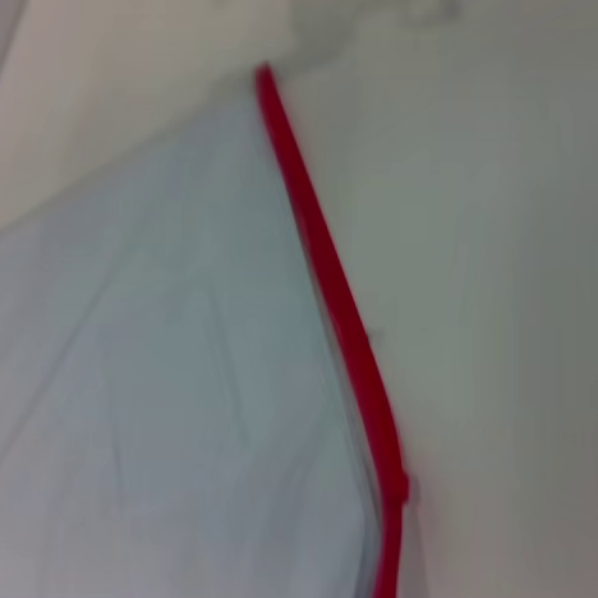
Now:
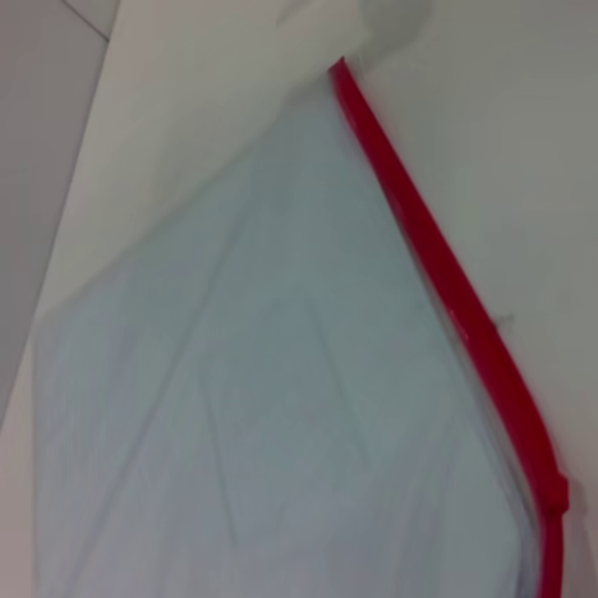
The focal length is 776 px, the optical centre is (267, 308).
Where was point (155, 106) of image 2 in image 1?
[77, 63]
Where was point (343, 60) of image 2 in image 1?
[267, 65]
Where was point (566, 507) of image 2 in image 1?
[406, 499]
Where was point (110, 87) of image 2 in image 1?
[31, 31]
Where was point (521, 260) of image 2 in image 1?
[398, 285]
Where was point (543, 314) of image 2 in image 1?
[409, 335]
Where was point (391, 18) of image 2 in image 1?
[315, 33]
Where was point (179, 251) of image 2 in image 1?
[91, 217]
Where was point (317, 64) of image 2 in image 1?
[242, 61]
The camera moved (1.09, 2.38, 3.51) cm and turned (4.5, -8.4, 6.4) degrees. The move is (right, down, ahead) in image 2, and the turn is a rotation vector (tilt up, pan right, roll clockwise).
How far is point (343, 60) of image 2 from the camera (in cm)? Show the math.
Same point in image 1: (267, 65)
Lens distortion: small
Corrected for the turn = (267, 65) rotated by (-4.5, 8.4, -6.4) degrees = (357, 124)
Shift in y = 124 - 60 = 64 px
Pixels from centre = 124 - 308 = -184 px
Depth = (focal length × move down - pixels from centre × move ahead) / shift = (776 × 2.38 - (-184) × 3.51) / 64 = (1846.88 - (-645.84)) / 64 = 2492.72 / 64 = 38.9 cm
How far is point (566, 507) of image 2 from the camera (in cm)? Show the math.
Same point in image 1: (406, 499)
Lens distortion: small
Corrected for the turn = (406, 499) rotated by (-4.5, 8.4, -6.4) degrees = (558, 550)
Shift in y = 550 - 507 = 43 px
Pixels from centre = 550 - 308 = 242 px
Depth = (focal length × move down - pixels from centre × move ahead) / shift = (776 × 2.38 - 242 × 3.51) / 43 = (1846.88 - 849.42) / 43 = 997.46 / 43 = 23.2 cm
